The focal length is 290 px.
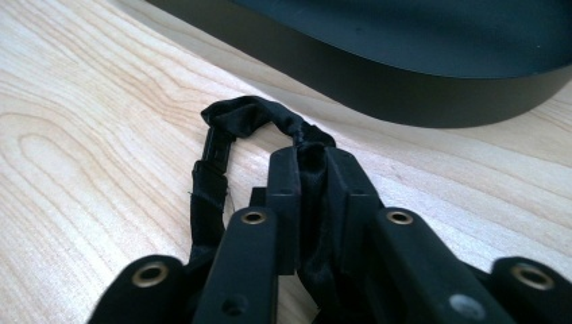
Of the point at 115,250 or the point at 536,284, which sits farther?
the point at 115,250

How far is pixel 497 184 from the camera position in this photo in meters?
0.109

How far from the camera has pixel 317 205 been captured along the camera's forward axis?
0.090 meters

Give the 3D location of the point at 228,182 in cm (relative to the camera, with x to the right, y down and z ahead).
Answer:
(-2.3, 0.9, 11.8)

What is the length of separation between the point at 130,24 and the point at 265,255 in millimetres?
170

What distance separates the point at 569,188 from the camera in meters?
0.107

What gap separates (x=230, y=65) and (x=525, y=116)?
0.439 ft

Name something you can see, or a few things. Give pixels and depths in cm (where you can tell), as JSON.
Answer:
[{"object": "wooden table", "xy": [80, 135], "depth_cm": 13.3}, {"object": "dark oval tray", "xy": [418, 95], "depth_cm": 10.5}, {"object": "dark scrunchie-like fabric band", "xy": [251, 116]}]

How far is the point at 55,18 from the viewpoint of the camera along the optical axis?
6.92 inches

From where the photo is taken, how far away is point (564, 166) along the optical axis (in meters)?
0.111

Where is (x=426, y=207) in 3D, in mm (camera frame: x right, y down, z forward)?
(52, 17, 107)

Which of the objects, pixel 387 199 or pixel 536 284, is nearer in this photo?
pixel 536 284

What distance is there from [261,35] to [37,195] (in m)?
0.116

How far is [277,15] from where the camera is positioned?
160mm

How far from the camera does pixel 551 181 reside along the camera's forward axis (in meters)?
0.108

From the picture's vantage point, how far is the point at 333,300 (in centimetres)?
7.9

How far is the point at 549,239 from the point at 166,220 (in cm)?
13.6

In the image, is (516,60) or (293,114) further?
(516,60)
